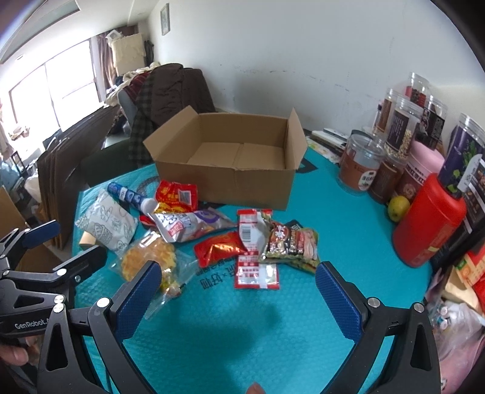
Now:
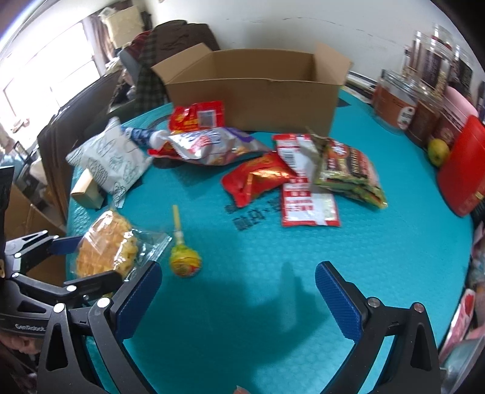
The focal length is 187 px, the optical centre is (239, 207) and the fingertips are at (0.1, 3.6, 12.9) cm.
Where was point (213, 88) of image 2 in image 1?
[191, 170]
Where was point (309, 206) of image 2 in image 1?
[256, 274]
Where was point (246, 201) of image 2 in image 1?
[209, 266]
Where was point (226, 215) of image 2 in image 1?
[195, 276]
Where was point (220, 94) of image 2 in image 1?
[196, 175]
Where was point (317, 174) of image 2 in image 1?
[263, 251]
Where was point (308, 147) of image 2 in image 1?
[264, 223]
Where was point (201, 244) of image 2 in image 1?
[176, 295]
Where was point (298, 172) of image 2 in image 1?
[250, 246]
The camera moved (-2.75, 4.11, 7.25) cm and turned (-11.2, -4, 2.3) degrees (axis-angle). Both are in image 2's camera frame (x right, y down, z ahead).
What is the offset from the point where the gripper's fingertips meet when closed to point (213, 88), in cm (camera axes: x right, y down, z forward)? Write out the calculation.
Same point in image 1: (191, 170)
Lens distortion: too large to triangulate
Depth ≈ 20.3 cm
Right of the camera ≈ -3.3 cm
Down from the camera ≈ -15.2 cm
Offset = (right, down, depth) − fingertips = (-3.3, -15.2, 20.3) − (0.1, 3.6, 12.9) = (-3.4, -18.8, 7.4) cm
If I closed now, would that point be between the fingertips? no
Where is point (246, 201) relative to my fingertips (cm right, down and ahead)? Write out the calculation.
Same point in image 1: (209, 266)
Lens distortion: too large to triangulate
Depth ≈ 17.6 cm
Right of the camera = (x − centre x) × depth ÷ focal length = (246 − 239) × 17.6 ÷ 187 = 0.7 cm
Down from the camera = (y − centre y) × depth ÷ focal length = (201 − 207) × 17.6 ÷ 187 = -0.6 cm
Offset = (right, down, depth) − fingertips = (0.7, -0.6, 17.6) − (0.1, 3.6, 12.9) = (0.6, -4.2, 4.7) cm
If I closed now, would that point be between the fingertips? no
